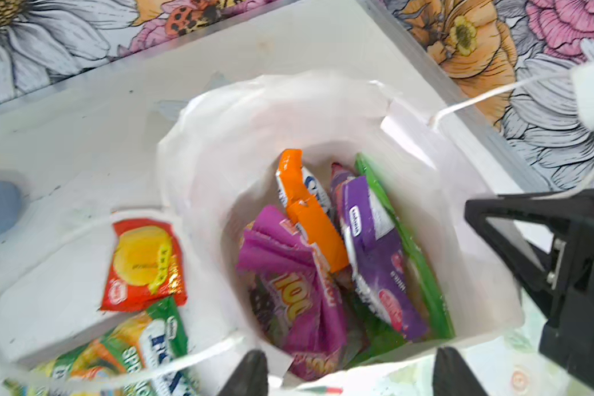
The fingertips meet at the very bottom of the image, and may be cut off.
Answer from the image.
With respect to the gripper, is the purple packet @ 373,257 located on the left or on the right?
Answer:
right
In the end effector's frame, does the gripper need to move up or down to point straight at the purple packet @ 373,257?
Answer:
down
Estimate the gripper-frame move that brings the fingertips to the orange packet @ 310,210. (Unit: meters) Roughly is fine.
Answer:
left: 0.04 m; down: 0.12 m; forward: 0.24 m
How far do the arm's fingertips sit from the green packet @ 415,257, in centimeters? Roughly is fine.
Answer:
26 cm
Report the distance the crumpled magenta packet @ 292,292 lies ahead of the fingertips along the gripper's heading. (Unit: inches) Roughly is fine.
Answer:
8 in
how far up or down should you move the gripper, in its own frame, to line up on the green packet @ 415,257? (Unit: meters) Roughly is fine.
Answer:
down: 0.15 m
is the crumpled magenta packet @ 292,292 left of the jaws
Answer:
yes
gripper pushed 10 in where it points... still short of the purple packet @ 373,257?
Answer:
no
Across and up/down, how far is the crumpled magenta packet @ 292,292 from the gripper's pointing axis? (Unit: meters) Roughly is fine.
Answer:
left: 0.05 m; down: 0.17 m
